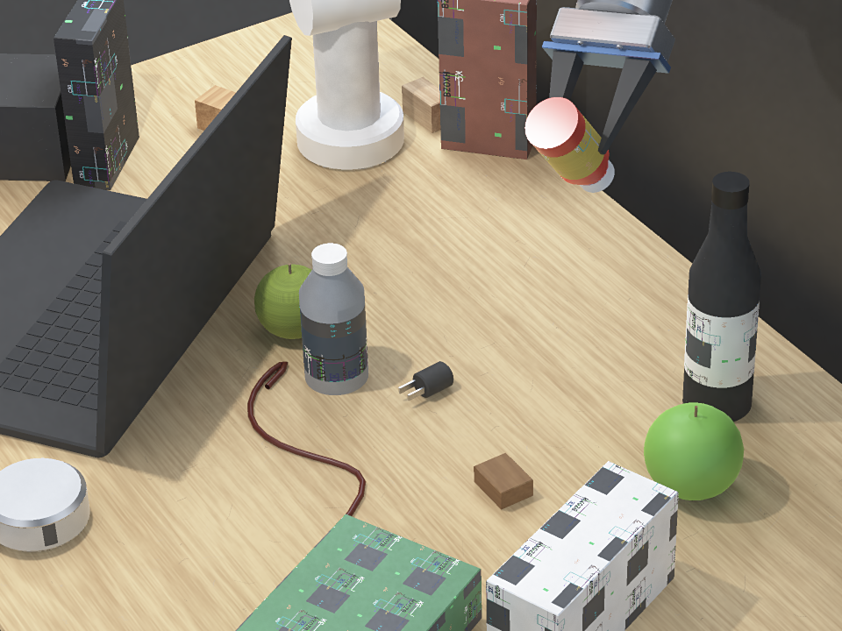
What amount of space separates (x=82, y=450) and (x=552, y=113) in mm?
530

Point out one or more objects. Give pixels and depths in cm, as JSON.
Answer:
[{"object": "bottle", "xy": [333, 324], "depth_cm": 205.7}]

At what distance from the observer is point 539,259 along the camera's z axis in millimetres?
2258

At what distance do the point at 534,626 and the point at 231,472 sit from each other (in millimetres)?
365

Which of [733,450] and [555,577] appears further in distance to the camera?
[733,450]

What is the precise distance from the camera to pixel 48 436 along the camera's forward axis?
2.05 m

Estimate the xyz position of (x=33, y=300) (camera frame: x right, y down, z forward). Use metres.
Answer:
(-0.357, -0.014, 2.208)

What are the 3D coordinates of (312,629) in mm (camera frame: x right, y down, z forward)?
(-81, 236, 1797)

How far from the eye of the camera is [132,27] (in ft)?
13.09

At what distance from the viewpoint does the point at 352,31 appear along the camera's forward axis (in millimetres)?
2312

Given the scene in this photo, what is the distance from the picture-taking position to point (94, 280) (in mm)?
2227

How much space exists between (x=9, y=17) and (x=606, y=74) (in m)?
1.90

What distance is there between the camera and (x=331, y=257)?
204.1 cm

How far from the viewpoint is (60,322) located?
2178 millimetres

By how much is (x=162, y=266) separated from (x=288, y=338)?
18.0 cm

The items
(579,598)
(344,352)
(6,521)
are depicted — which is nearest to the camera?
(579,598)

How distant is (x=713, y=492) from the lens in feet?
6.41

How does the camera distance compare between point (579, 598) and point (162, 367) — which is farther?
point (162, 367)
